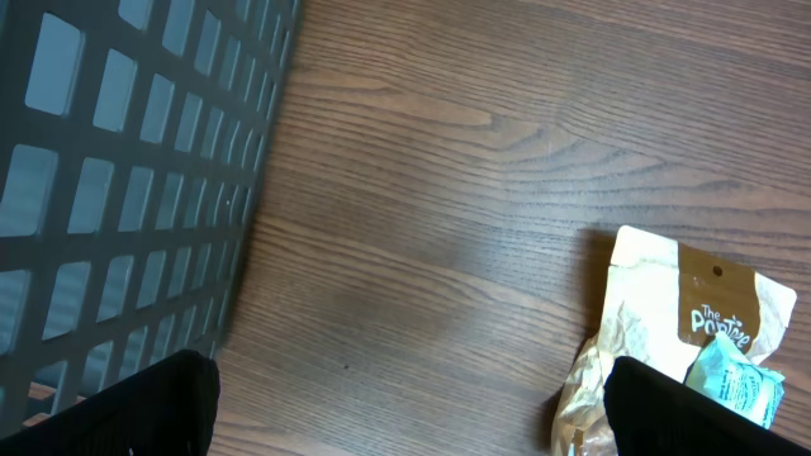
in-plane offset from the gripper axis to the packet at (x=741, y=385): right: 19.6 centimeters; down: 11.4 centimeters
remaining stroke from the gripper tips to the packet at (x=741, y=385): 10.3 centimeters
